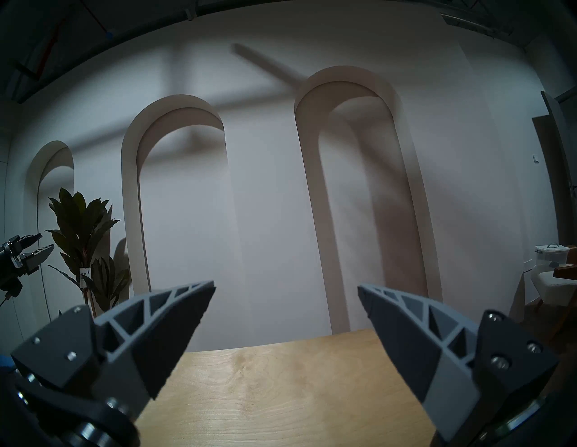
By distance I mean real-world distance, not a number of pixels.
[request] Please determine how far apart pixel (397, 101) and pixel (317, 41) are. Tell me briefly.
[reply] About 2.5 feet.
[request] What's the camera's distance to pixel (215, 72)? Tell me briefly.
[reply] About 4.9 feet.
[request] Give me the depth of pixel (366, 101). Tell me briefly.
[reply] Roughly 5.5 feet.
[request] I'm wondering how far pixel (96, 151) is from pixel (366, 101). Tell me briefly.
[reply] It comes to 7.1 feet.
[request] how far away is pixel (317, 41) from the camera in this shot
Tell me briefly.
[reply] Around 4.9 feet.
[request] i need the depth for pixel (477, 142)
Tell me briefly.
[reply] That's 4.7 feet.
